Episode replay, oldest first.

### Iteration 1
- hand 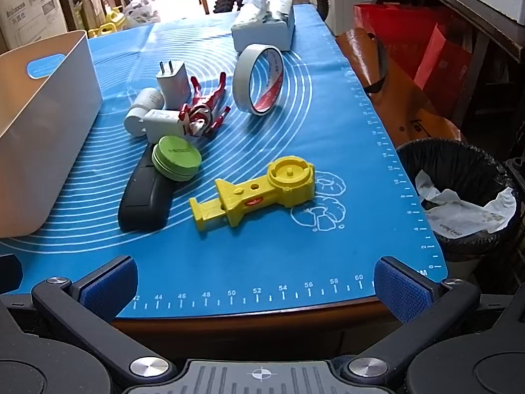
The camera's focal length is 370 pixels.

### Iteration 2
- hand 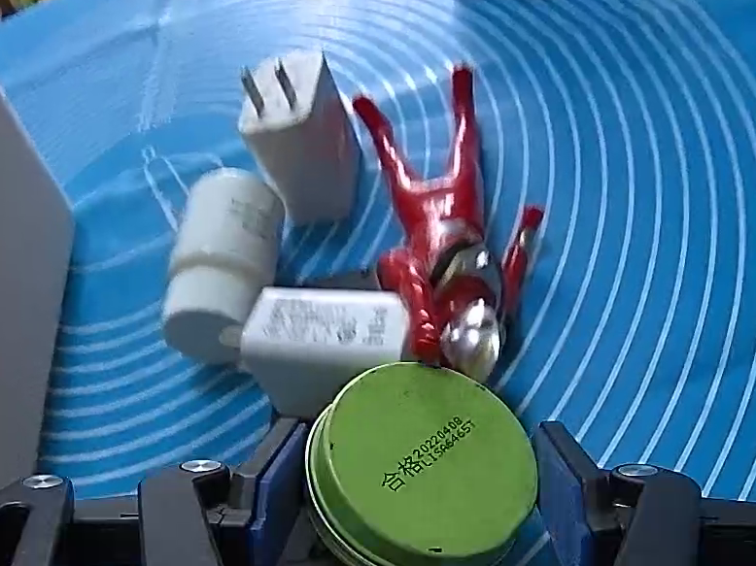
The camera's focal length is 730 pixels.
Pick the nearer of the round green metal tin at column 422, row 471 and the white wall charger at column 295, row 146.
round green metal tin
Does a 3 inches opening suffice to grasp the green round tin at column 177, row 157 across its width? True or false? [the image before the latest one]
true
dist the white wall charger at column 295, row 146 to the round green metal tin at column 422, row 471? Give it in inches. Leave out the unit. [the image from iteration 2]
6.1
